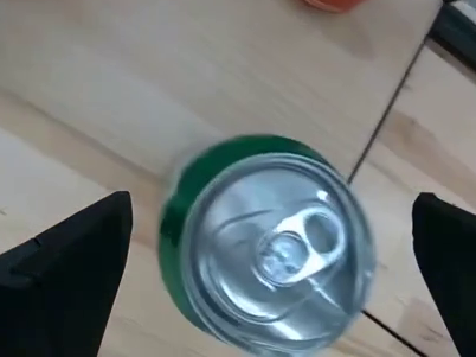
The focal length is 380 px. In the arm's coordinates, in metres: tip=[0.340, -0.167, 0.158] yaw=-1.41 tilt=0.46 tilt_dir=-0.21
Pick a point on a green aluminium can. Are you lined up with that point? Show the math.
Green aluminium can: at (267, 260)
Where the gripper would land: (242, 198)
Offset right in the picture ≈ 0.010 m
Offset up in the picture ≈ -0.025 m
Picture right, in the arm's axes = (cos(yaw), sin(yaw)) = (cos(-1.41), sin(-1.41)) = (0.160, -0.987)
Picture up, in the arm's axes = (-sin(yaw), cos(yaw)) = (0.987, 0.160)
Move = offset right × picture right + offset up × picture up = 0.010 × (0.160, -0.987) + (-0.025) × (0.987, 0.160) = (-0.023, -0.014) m
New position = tip + move = (0.340, -0.167) + (-0.023, -0.014) = (0.317, -0.181) m
Length of the move = √((-0.023)² + (-0.014)²) = 0.027 m
Lined up (within 0.02 m)? 0.027 ≥ 0.02, so no
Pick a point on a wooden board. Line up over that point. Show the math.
Wooden board: at (148, 34)
Where the gripper would land: (242, 198)
Offset right in the picture ≈ -0.041 m
Offset up in the picture ≈ 0.088 m
Picture right, in the arm's axes = (cos(yaw), sin(yaw)) = (cos(-1.41), sin(-1.41)) = (0.160, -0.987)
Picture up, in the arm's axes = (-sin(yaw), cos(yaw)) = (0.987, 0.160)
Move = offset right × picture right + offset up × picture up = -0.041 × (0.160, -0.987) + 0.088 × (0.987, 0.160) = (0.080, 0.055) m
New position = tip + move = (0.340, -0.167) + (0.080, 0.055) = (0.420, -0.112) m
Length of the move = √(0.080² + 0.055²) = 0.097 m
Already lined up (within 0.02 m)? 0.097 ≥ 0.02, so no
